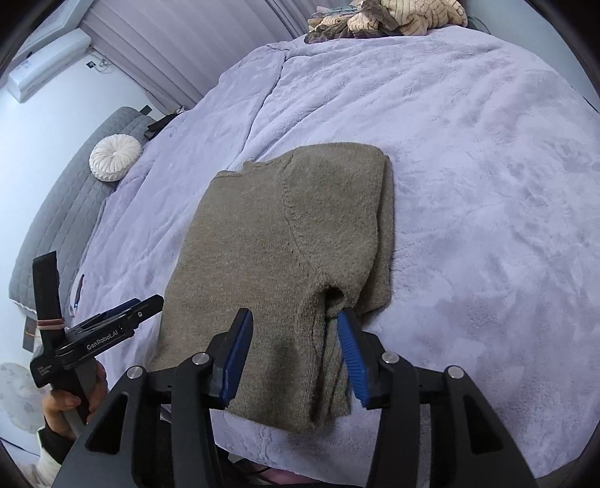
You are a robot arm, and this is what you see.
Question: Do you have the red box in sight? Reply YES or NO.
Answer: NO

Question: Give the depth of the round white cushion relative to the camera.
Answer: 38.4 inches

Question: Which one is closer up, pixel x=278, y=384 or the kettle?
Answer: The camera can't see the kettle from here.

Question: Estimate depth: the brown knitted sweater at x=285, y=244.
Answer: 7.0 inches

